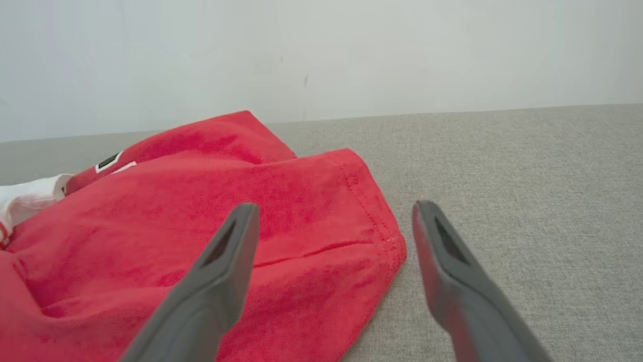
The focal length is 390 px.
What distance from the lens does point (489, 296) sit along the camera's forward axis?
75 millimetres

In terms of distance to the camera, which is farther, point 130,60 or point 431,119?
point 130,60

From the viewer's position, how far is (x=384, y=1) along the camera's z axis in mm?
558

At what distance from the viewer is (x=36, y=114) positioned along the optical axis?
2.465 ft

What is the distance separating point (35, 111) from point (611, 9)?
96.0 cm

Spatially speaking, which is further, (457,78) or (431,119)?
(457,78)

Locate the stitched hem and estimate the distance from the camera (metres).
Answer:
(379, 230), 0.230 metres

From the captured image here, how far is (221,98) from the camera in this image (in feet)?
2.202

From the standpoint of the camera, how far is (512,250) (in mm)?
224

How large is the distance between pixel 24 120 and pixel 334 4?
62.2 centimetres

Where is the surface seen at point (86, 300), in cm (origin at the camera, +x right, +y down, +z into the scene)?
(-11.5, 5.9, 19.4)

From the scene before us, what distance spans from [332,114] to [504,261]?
1.535ft

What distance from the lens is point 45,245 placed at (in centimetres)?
21.5

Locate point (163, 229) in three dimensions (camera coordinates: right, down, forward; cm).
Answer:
(-9.1, 2.8, 22.9)

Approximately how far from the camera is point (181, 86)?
2.211ft

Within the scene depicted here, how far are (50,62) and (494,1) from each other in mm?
719

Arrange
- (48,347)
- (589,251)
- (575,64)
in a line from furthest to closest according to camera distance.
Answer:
(575,64), (589,251), (48,347)

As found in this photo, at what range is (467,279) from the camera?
0.080 m
